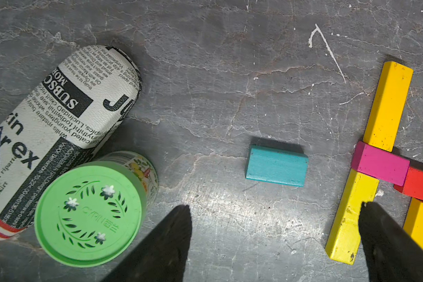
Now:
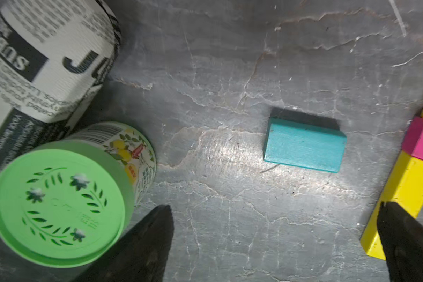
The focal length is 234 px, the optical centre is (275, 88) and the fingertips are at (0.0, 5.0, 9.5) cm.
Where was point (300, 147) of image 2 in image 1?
[274, 166]
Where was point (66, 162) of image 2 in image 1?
[100, 176]
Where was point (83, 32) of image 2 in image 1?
[119, 82]
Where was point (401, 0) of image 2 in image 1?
[341, 58]
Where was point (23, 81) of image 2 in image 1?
[72, 116]
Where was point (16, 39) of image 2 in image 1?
[71, 87]
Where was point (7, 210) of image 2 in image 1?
[46, 218]
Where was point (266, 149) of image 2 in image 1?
[247, 169]
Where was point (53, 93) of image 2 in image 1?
[92, 126]
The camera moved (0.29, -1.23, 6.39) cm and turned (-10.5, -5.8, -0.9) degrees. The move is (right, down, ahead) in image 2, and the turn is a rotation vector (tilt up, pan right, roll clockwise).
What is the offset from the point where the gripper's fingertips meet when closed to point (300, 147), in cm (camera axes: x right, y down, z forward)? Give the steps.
In image 1: (274, 166)
Lens distortion: small, but non-square pixels can throw off triangulation
Depth by eye ~ 17.6 cm
Right of the camera ~ 1.9 cm
Down from the camera ~ 4.2 cm
From the fingertips = (right, down, depth) - fingertips = (1.9, 4.2, 17.6) - (0.0, 5.0, 9.5) = (1.9, -0.8, 8.1) cm
Between the fingers? no
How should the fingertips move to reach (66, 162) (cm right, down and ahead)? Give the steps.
In image 1: (100, 176)
Lens distortion: small
With the camera's turn undone = (100, 176) rotated by (10.5, 5.8, 0.9) degrees = (140, 123)
Parallax in x = 140 - 66 = 74 px
Pixels from centre = 140 - 275 = -135 px
Depth = (focal length * move right - pixels from centre * move ahead) / parallax = (234 * 0.29 - (-135) * 6.39) / 74 = (67.86 - (-862.65)) / 74 = 930.51 / 74 = 12.6 cm
Right of the camera ~ -11.3 cm
Down from the camera ~ 3.8 cm
From the fingertips = (right, down, depth) - fingertips = (-11.3, 3.8, 12.6) - (0.0, 5.0, 9.5) = (-11.3, -1.2, 3.1) cm
Between the fingers? no
